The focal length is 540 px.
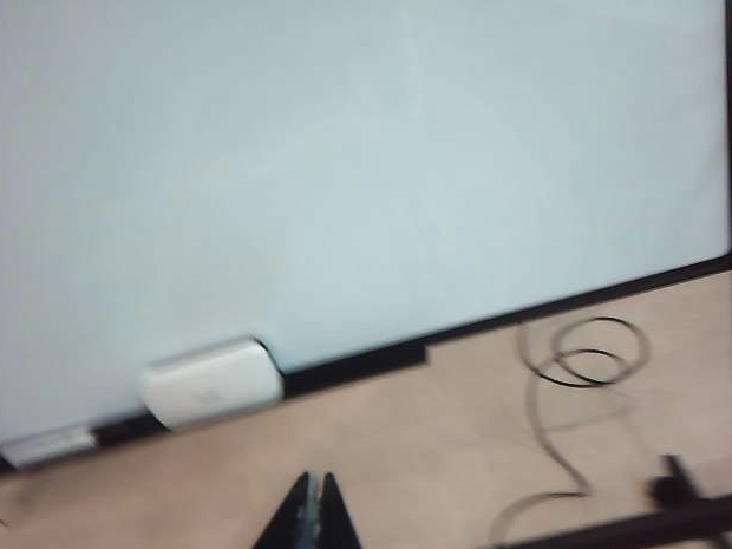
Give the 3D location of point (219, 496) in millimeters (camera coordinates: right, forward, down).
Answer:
(-383, 1412, 579)

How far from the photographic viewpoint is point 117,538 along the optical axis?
1.414m

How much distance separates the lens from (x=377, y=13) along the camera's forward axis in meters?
0.374

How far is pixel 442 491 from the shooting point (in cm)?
118.3

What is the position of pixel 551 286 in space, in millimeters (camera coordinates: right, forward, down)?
(166, 480, 11)

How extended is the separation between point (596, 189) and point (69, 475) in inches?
73.40

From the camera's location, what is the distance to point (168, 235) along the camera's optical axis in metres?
0.461

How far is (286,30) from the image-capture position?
380mm

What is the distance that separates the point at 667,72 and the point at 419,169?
0.192 metres

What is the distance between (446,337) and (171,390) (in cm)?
26.4

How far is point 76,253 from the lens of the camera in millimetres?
470

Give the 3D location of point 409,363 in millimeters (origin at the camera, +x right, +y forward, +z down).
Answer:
(40, 502, 83)

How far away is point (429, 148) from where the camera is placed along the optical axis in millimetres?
421

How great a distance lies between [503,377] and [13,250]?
3.900 ft

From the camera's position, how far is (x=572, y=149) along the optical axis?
1.378 ft

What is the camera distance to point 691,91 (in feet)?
1.306

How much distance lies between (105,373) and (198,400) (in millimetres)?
106

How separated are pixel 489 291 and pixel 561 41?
0.208 metres
